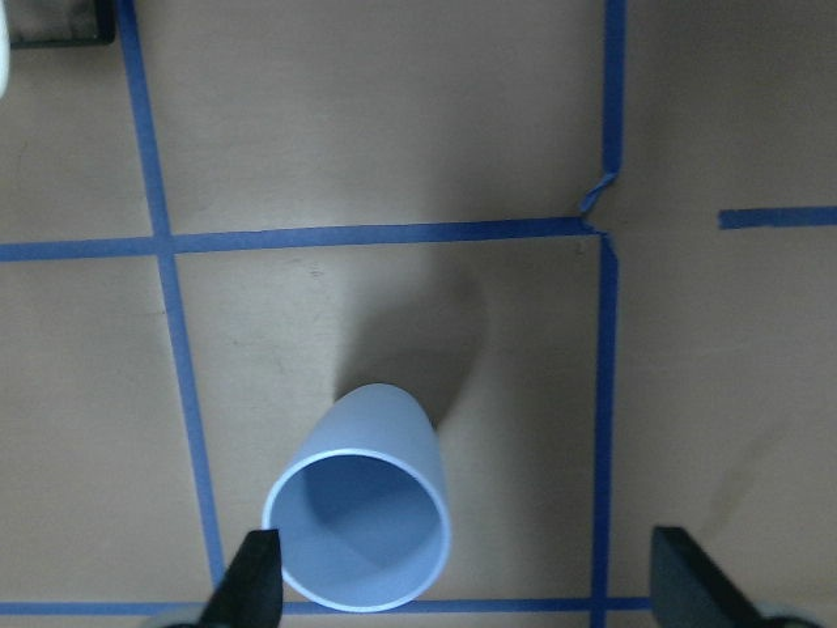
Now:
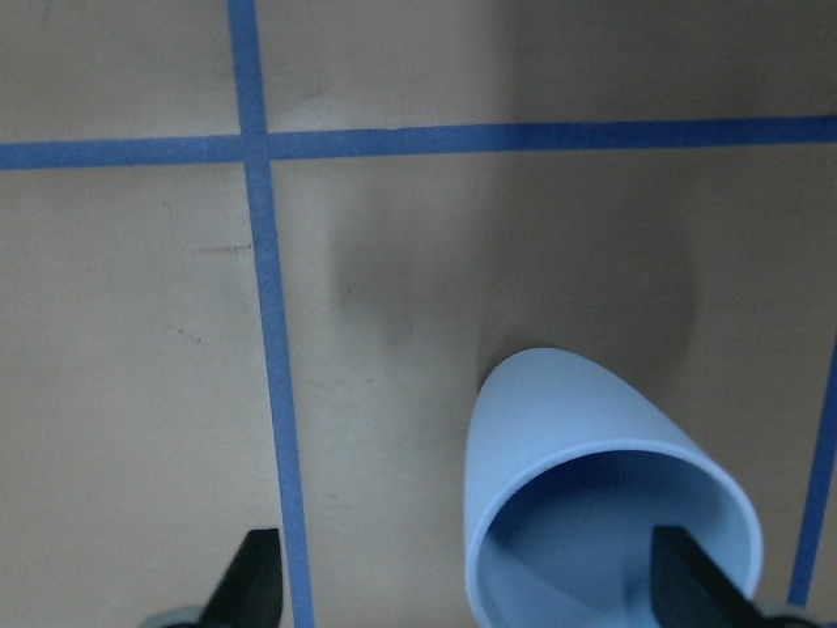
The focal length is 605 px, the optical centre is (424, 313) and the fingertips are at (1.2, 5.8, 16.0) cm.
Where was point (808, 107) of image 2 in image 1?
[550, 211]
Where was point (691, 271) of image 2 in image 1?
[485, 326]
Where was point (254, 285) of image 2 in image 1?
[168, 340]
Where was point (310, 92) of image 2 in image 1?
[197, 207]
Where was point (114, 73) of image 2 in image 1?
[66, 196]
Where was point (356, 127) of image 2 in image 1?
[231, 230]
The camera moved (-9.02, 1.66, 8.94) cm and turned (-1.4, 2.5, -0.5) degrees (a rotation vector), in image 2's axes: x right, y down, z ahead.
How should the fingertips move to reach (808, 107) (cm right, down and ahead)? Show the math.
In image 1: (550, 211)
Lens distortion: small
Without the rotation = (550, 211) rotated by (1.4, -2.5, 0.5) degrees = (524, 198)
Disparity in x = 524 − 808 = -284 px
Pixels from centre = 524 − 424 = 100 px
Depth = (focal length × move right − pixels from centre × move ahead) ÷ disparity = (605 × (-9.02) − 100 × 8.94) ÷ (-284) = (-5457.1 − 894) ÷ (-284) = -6351.1 ÷ (-284) = 22.4 cm
Right of the camera = (x − centre x) × depth ÷ focal length = (808 − 424) × 22.4 ÷ 605 = 14.2 cm
Down from the camera = (y − centre y) × depth ÷ focal length = (107 − 313) × 22.4 ÷ 605 = -7.6 cm
From the fingertips = (right, down, depth) − fingertips = (14.2, -7.6, 22.4) − (1.2, 5.8, 16.0) = (13.0, -13.4, 6.4) cm
If I closed now, would that point be between the fingertips? no
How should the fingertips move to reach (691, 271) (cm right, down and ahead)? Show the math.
In image 1: (485, 326)
Lens distortion: small
Without the rotation = (485, 326) rotated by (1.4, -2.5, 0.5) degrees = (458, 312)
Disparity in x = 458 − 691 = -233 px
Pixels from centre = 458 − 424 = 34 px
Depth = (focal length × move right − pixels from centre × move ahead) ÷ disparity = (605 × (-9.02) − 34 × 8.94) ÷ (-233) = (-5457.1 − 303.96) ÷ (-233) = -5761.06 ÷ (-233) = 24.7 cm
Right of the camera = (x − centre x) × depth ÷ focal length = (691 − 424) × 24.7 ÷ 605 = 10.9 cm
Down from the camera = (y − centre y) × depth ÷ focal length = (271 − 313) × 24.7 ÷ 605 = -1.7 cm
From the fingertips = (right, down, depth) − fingertips = (10.9, -1.7, 24.7) − (1.2, 5.8, 16.0) = (9.7, -7.5, 8.7) cm
If I closed now, would that point be between the fingertips? no
